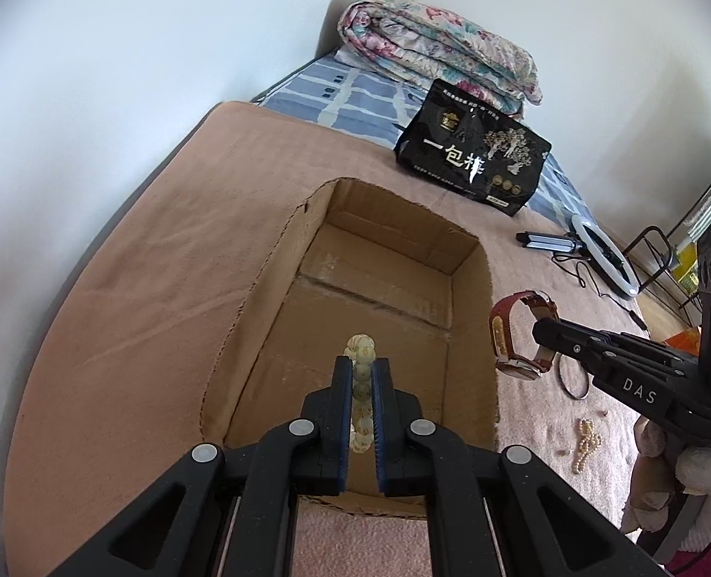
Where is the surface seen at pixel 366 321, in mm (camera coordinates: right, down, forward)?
(9, 28, 268)

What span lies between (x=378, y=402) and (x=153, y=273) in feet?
0.77

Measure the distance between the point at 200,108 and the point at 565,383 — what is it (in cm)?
60.9

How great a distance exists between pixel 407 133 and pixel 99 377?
1.539 ft

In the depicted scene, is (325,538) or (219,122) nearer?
(325,538)

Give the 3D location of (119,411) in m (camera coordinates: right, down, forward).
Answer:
(-0.167, 0.087, 0.160)

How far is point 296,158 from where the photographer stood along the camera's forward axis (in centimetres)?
38.7

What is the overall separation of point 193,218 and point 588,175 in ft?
6.75

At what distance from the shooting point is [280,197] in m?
0.33

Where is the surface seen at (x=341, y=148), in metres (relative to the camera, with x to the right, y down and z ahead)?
(-0.021, -0.208, 0.430)

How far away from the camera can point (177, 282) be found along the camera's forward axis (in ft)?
0.77

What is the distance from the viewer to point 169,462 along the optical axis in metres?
0.16

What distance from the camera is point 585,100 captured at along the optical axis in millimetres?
1087

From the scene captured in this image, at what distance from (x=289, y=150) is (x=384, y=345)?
0.960 ft

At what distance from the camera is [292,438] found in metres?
0.07

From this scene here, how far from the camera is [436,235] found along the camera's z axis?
1.019 feet

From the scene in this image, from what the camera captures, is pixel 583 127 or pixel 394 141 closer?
pixel 394 141

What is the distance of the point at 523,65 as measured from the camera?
724mm

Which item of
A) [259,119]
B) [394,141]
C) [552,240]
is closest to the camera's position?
[259,119]

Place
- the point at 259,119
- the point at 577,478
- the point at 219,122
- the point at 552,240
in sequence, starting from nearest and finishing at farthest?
the point at 577,478, the point at 219,122, the point at 259,119, the point at 552,240

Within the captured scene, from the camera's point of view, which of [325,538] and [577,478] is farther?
[577,478]

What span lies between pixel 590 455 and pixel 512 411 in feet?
0.49

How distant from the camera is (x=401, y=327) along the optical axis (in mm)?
276
